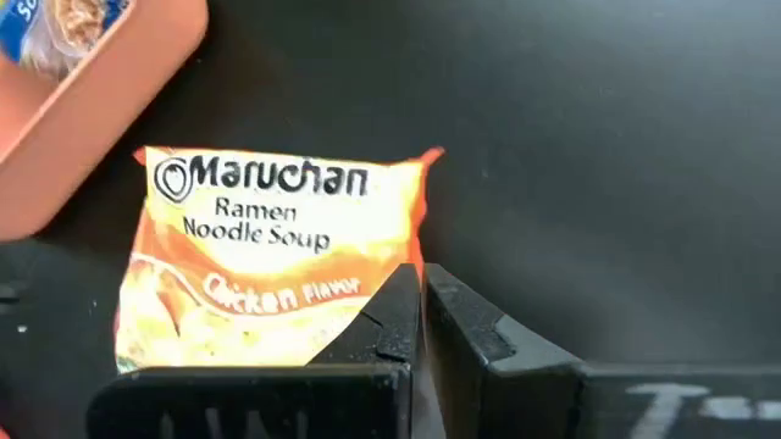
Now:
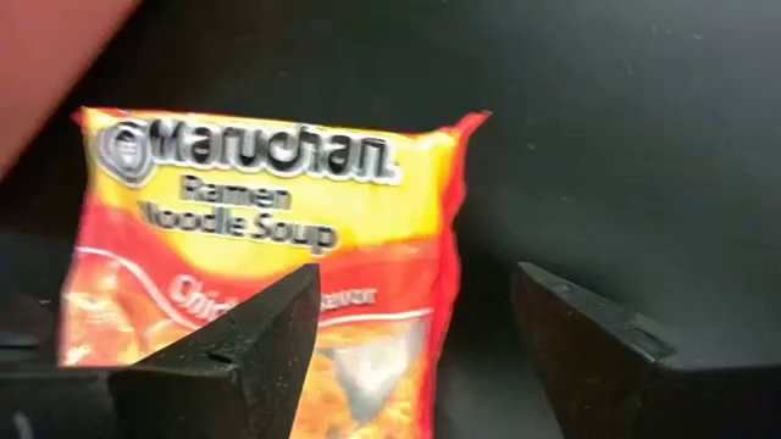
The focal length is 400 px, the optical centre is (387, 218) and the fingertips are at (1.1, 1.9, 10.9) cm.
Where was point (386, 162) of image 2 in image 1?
[367, 185]
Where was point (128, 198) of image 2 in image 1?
[174, 215]
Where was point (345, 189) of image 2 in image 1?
[337, 206]
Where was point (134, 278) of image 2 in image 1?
[175, 277]
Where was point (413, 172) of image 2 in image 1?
[387, 192]
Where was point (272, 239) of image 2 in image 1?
[282, 244]
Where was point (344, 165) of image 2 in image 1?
[336, 188]
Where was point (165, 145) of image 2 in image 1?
[203, 175]
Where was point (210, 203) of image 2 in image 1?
[237, 218]
